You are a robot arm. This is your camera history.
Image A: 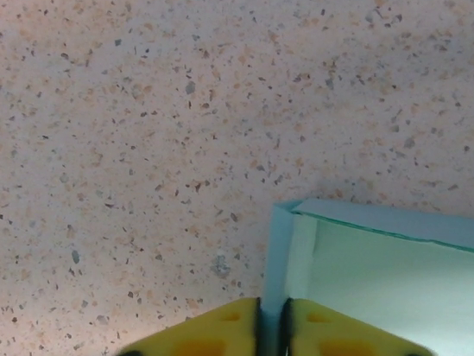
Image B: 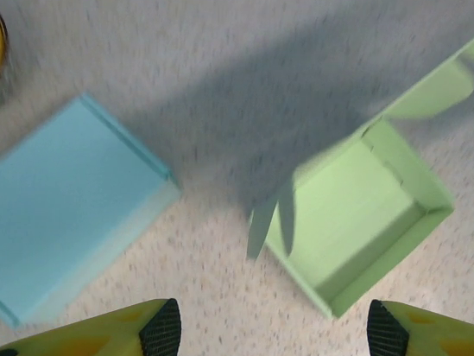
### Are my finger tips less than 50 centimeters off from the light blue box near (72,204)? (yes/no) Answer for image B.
yes

